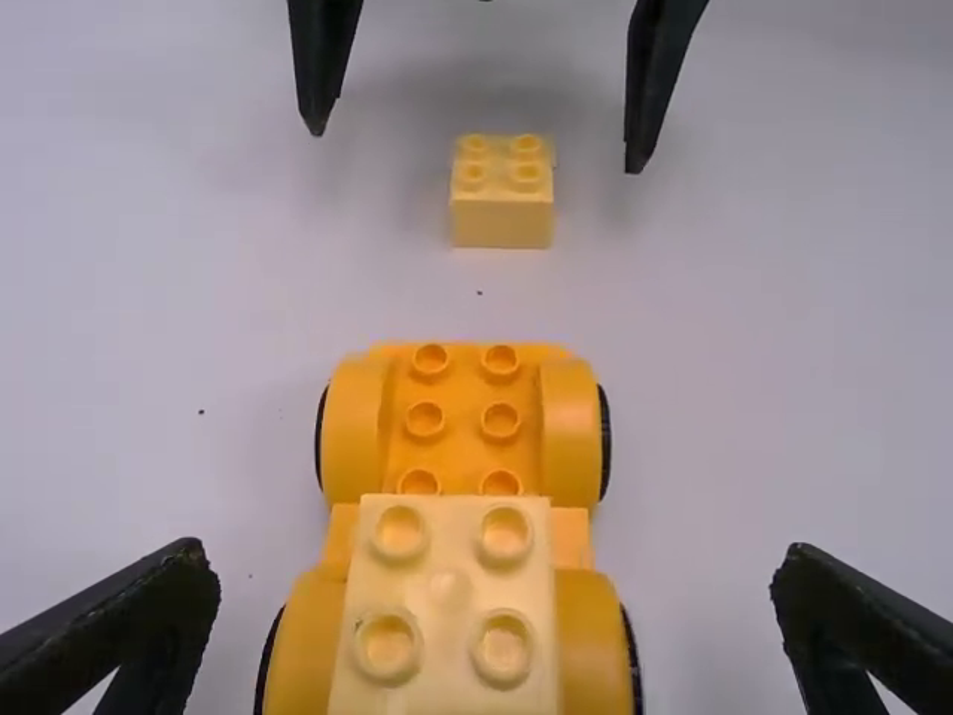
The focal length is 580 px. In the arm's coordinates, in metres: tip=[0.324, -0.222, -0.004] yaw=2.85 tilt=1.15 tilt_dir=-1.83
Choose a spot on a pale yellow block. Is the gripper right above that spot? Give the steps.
Pale yellow block: at (448, 602)
Where the gripper would land: (492, 574)
Error right in the picture: about -0.006 m
Error up in the picture: about -0.007 m
Picture right, in the arm's axes = (cos(yaw), sin(yaw)) = (cos(2.85), sin(2.85)) = (-0.958, 0.287)
Picture up, in the arm's axes = (-sin(yaw), cos(yaw)) = (-0.287, -0.958)
Move = error right * picture right + error up * picture up = -0.006 * (-0.958, 0.287) + (-0.007) * (-0.287, -0.958) = (0.008, 0.005) m
New position = tip + move = (0.324, -0.222) + (0.008, 0.005) = (0.332, -0.217) m
Length of the move = sqrt(0.008^2 + 0.005^2) = 0.009 m
Lined up (within 0.02 m)? 0.009 < 0.02, so yes
